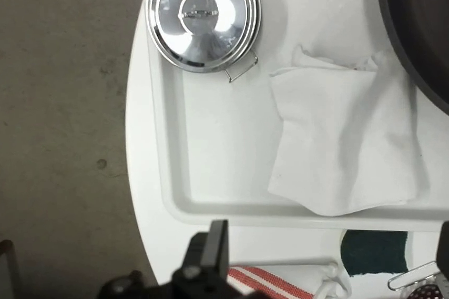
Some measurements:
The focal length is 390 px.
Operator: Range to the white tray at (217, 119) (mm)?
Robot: 413 millimeters
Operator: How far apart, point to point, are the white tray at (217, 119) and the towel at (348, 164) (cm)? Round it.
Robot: 15 centimeters
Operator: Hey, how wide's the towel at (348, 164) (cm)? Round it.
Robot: 13 centimeters
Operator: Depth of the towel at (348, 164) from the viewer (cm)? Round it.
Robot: 37 centimeters
